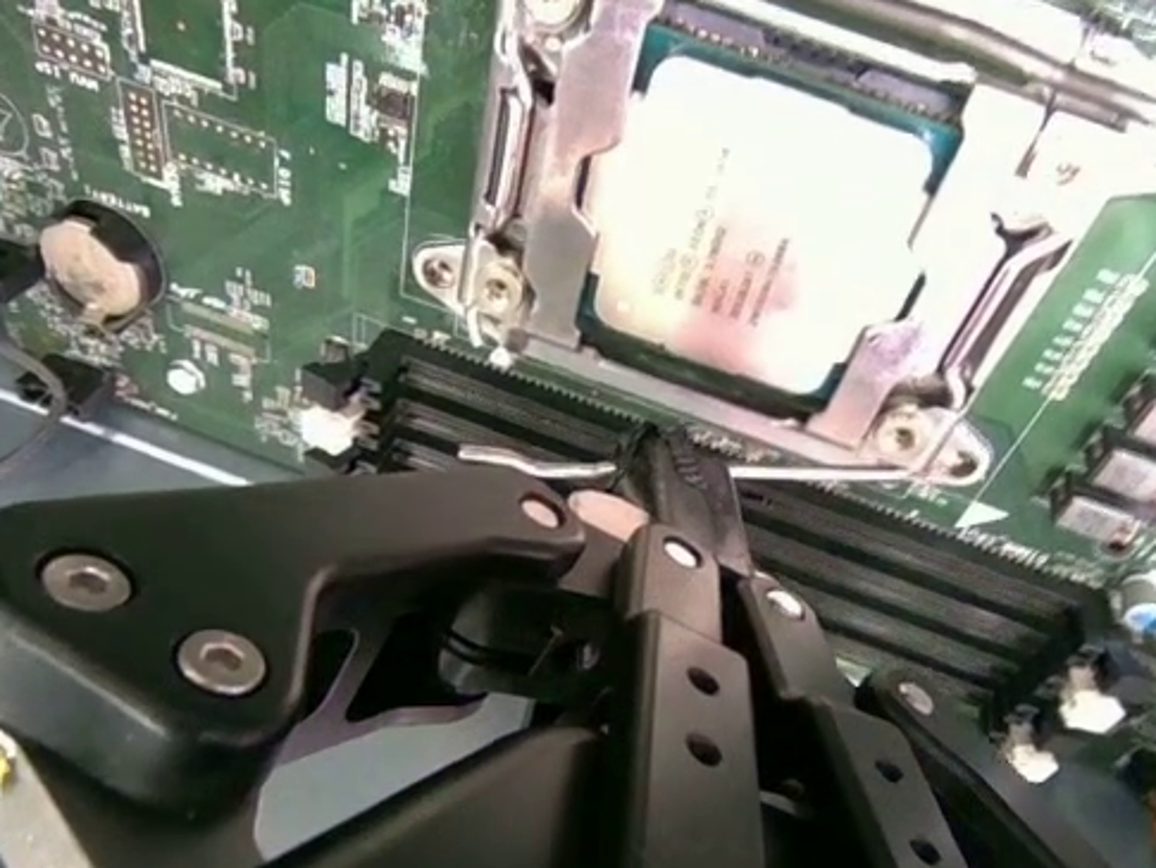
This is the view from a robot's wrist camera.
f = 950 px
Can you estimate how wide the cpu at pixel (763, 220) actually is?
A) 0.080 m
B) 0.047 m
B)
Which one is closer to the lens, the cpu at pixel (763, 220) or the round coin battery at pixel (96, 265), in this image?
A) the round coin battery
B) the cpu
B)
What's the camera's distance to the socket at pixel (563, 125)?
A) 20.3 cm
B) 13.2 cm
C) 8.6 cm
B)
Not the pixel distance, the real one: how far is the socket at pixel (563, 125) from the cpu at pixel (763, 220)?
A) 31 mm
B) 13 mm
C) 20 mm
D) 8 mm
A)
